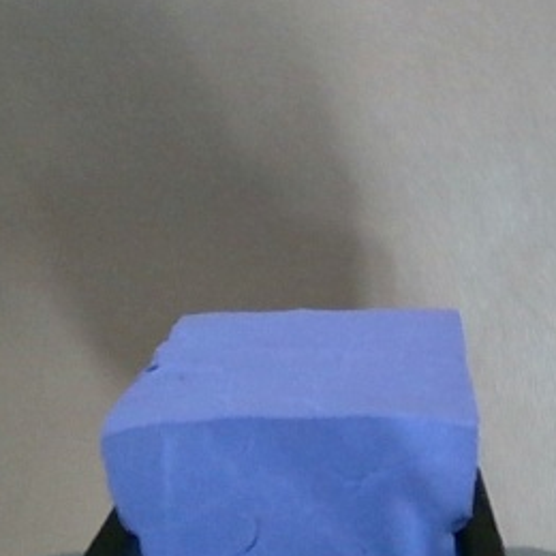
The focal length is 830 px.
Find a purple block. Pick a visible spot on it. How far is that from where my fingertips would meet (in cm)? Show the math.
Where the fingertips would meet: at (307, 501), depth ≈ 16.4 cm
Purple block: at (287, 452), depth ≈ 12.6 cm
Forward = object depth - fingertip depth = 12.6 - 16.4 = -3.8 cm
Right of the fingertips ≈ -0.1 cm
Down from the fingertips ≈ -2.1 cm
Distance = √(forward² + right² + down²) = √((-3.8)² + (-0.1)² + (-2.1)²) = 4.3 cm
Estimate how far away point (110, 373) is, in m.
0.236
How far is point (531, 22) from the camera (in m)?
0.229
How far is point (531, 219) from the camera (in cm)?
23.3
